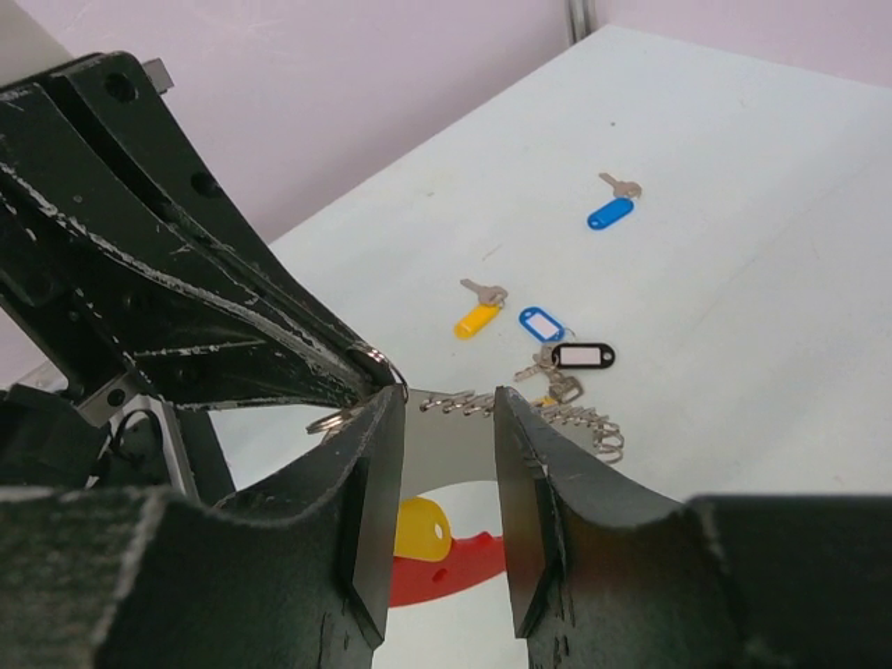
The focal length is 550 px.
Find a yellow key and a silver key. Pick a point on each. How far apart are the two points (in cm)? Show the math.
Yellow key: pixel (471, 324), depth ≈ 48.2 cm
Silver key: pixel (623, 188), depth ≈ 53.2 cm
Gap across the image ≈ 20.1 cm
Depth gap = 53.2 - 48.2 = 5.0 cm
Straight-line distance = √(gap across the image² + depth gap²) = √(20.1² + 5.0²) = 20.7 cm
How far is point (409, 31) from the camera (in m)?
0.661
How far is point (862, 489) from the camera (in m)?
0.314
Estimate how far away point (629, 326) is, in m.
0.434
